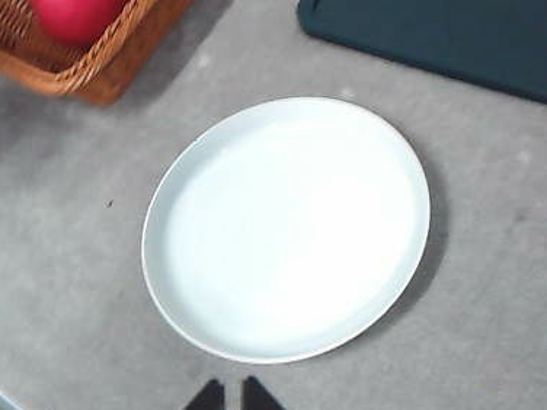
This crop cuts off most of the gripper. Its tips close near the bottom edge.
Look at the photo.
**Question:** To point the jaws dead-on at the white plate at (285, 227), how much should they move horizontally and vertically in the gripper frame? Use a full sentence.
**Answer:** Aligning the claw with the white plate at (285, 227) in the gripper frame takes 36 millimetres to the right and 72 millimetres down.

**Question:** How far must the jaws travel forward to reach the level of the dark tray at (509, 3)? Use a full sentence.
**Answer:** Only counting the approach direction, the dark tray is forward of the fingertip plane by 361 millimetres.

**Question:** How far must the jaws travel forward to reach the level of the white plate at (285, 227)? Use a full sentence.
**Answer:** Only counting the approach direction, the white plate is forward of the fingertip plane by 294 millimetres.

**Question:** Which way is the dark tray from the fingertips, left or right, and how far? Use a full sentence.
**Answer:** The lateral move that lines the hand up with the dark tray is 185 millimetres to the right.

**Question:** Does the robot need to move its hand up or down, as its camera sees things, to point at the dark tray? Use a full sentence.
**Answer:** In the wrist camera frame, the gripper points at the dark tray by going up.

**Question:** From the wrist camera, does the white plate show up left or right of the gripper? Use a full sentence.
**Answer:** To grasp the white plate, the jaws have to slide right.

